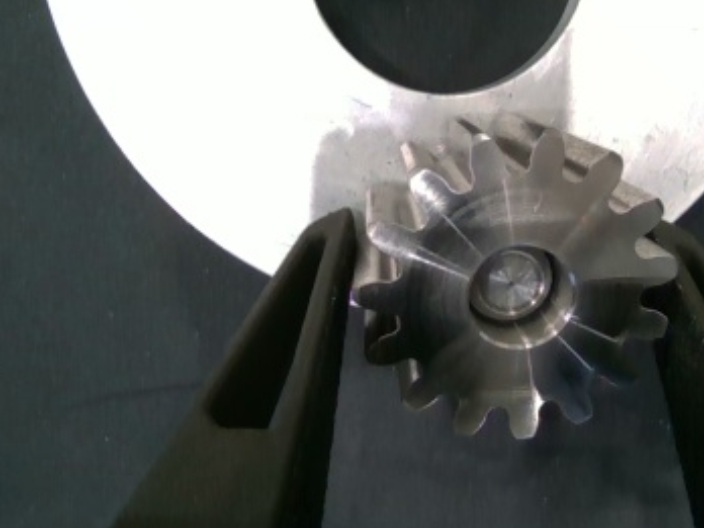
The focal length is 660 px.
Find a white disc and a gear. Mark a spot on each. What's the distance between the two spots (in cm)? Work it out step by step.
White disc: at (257, 124), depth ≈ 11.9 cm
Gear: at (512, 268), depth ≈ 10.4 cm
Gap across the image ≈ 5.2 cm
Depth gap = 11.9 - 10.4 = 1.5 cm
Total distance = √(gap across the image² + depth gap²) = √(5.2² + 1.5²) = 5.4 cm
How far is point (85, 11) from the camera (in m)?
0.11
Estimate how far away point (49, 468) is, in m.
0.14
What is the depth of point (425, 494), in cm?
15.7
